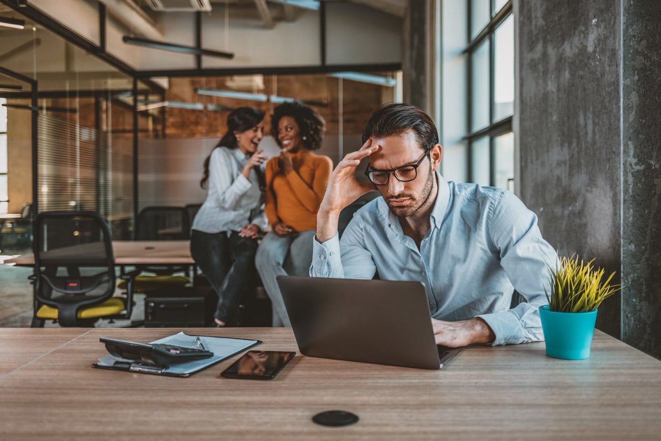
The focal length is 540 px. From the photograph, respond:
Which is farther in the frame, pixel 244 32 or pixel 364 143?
pixel 244 32

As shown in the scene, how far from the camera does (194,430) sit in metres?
0.87

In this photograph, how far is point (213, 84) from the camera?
737 centimetres

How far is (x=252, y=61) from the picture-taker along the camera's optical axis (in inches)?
290

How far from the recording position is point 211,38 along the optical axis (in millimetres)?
7434

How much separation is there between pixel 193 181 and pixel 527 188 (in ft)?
18.9

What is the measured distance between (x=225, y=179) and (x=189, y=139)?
14.0 ft

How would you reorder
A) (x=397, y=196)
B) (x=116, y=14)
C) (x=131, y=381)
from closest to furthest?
(x=131, y=381) → (x=397, y=196) → (x=116, y=14)

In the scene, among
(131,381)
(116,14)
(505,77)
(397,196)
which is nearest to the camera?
(131,381)

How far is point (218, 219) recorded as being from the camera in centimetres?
349

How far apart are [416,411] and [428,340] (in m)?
0.22

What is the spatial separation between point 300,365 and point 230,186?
2351 millimetres

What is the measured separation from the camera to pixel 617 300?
1669mm

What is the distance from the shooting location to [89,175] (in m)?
6.50

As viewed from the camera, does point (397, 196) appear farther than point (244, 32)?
No

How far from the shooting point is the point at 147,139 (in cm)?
750

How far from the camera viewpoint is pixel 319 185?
10.5 ft

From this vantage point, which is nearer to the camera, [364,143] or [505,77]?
[364,143]

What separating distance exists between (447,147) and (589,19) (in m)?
3.72

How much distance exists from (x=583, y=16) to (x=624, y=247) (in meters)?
0.82

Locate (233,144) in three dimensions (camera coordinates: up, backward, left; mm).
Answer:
(506, -3549, 641)

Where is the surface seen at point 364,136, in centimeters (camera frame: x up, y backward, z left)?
(27, -175, -11)

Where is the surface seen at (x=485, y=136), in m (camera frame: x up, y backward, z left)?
(0.74, -4.74, -1.37)
